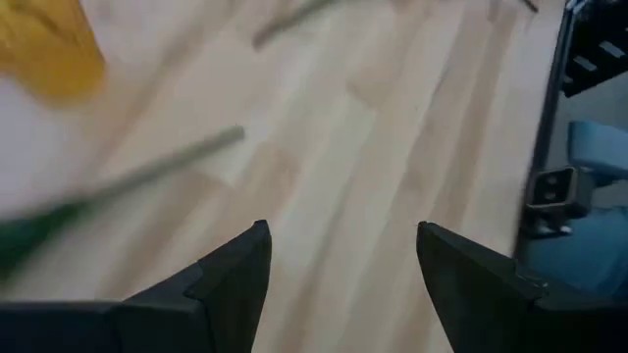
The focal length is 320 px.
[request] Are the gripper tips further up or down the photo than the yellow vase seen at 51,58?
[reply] Down
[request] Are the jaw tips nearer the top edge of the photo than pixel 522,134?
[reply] No
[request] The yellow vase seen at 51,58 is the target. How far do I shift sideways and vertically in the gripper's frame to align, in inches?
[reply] Left: 7.2in and up: 2.3in
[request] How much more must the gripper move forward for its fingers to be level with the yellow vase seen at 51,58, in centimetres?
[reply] 12.0cm
